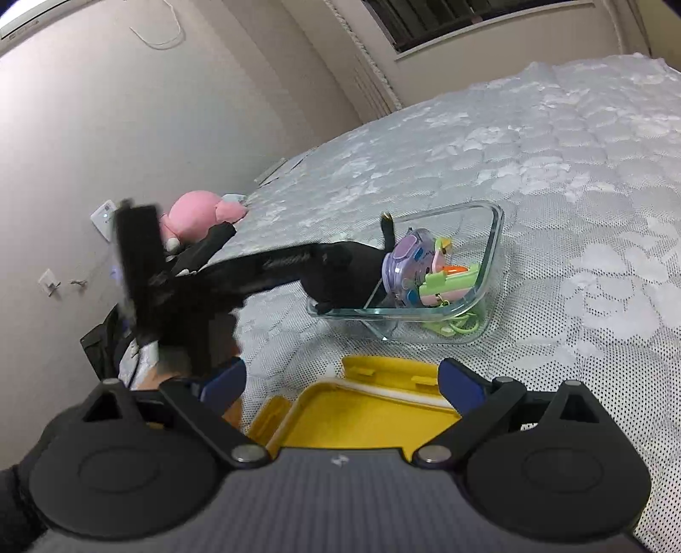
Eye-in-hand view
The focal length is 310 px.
farther target (the pink plush at pixel (194,215), the yellow lid at pixel (340,419))	The pink plush.
camera-to-purple round toy at pixel (406,265) distance	27.0 centimeters.
point (371,38) distance from viewpoint	167.6 centimeters.
point (324,23) depth value	164.6 centimeters.
the purple round toy at pixel (406,265) → point (79,218) length	139.9 centimeters.
measured depth of point (79,218)	98.9 centimeters.
point (581,139) z distance from camera	34.1 centimeters.
nearest to cam (point (427,47)|point (173,185))	Point (173,185).
